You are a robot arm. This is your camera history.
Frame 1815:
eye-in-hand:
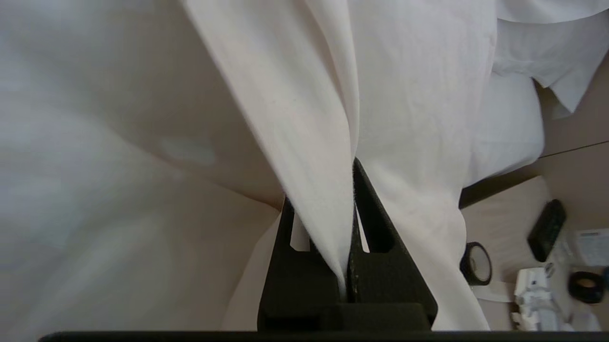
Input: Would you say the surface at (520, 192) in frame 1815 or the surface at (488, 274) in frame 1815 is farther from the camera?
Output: surface at (520, 192) in frame 1815
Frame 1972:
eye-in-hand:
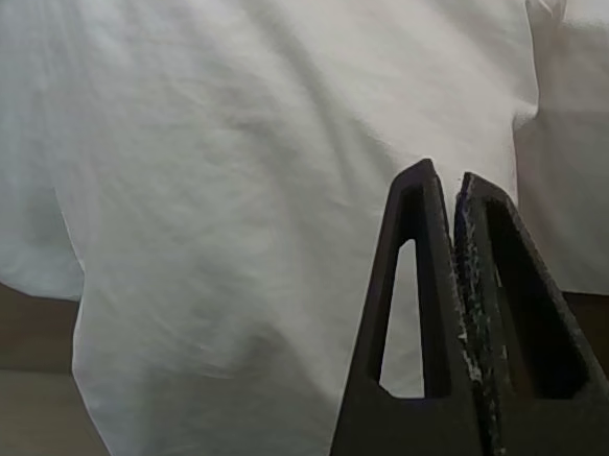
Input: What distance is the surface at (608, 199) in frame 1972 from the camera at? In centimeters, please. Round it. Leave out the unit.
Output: 47
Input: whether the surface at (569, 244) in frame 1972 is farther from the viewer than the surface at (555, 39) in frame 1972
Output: yes
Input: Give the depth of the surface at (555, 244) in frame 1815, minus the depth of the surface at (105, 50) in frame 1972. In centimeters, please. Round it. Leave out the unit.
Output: 16
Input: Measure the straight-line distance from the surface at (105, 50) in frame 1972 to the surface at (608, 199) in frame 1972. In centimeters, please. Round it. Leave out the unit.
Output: 34
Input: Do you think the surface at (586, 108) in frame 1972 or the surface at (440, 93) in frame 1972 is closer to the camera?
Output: surface at (440, 93) in frame 1972
